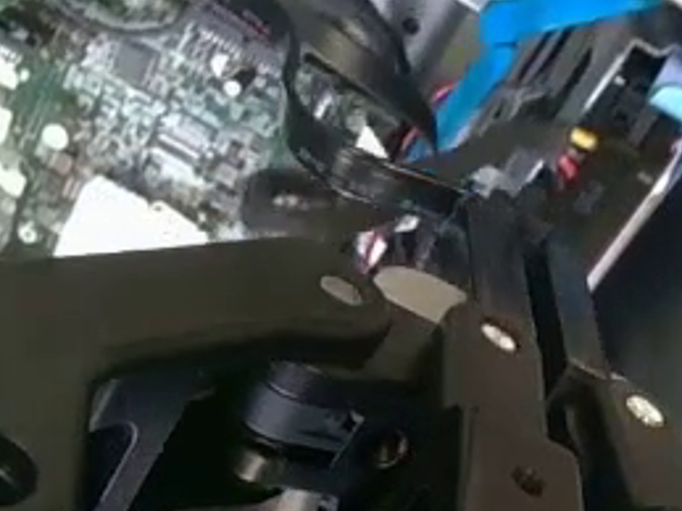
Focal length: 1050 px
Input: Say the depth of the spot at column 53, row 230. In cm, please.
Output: 38.9
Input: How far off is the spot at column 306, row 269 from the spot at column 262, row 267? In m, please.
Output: 0.006
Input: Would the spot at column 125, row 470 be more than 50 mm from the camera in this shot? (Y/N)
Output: Y
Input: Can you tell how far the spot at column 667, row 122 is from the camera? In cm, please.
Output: 19.7
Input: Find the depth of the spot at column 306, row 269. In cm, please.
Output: 11.6
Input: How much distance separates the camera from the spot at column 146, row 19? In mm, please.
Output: 348
